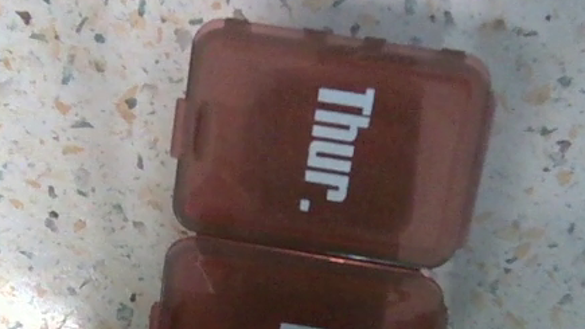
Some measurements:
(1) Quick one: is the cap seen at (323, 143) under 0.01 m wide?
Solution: No
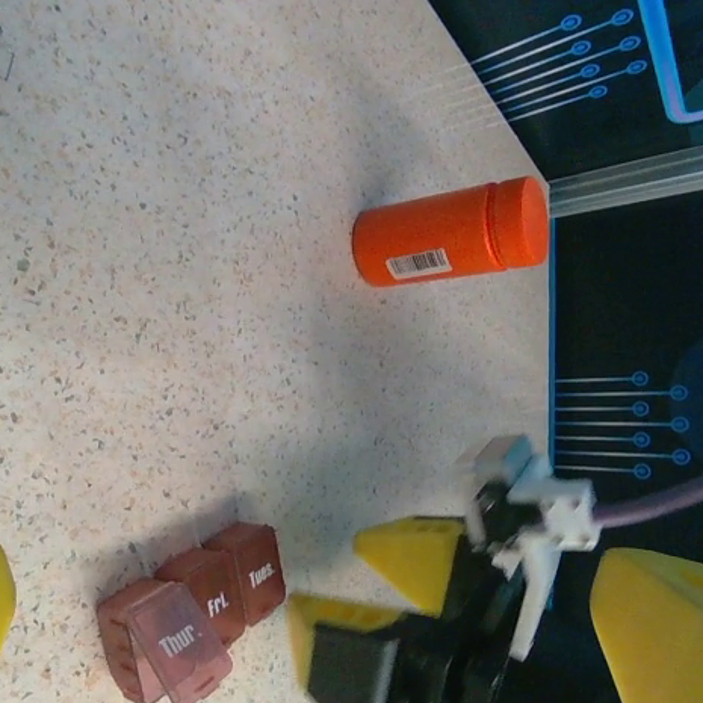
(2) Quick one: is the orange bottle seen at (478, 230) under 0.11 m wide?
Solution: Yes
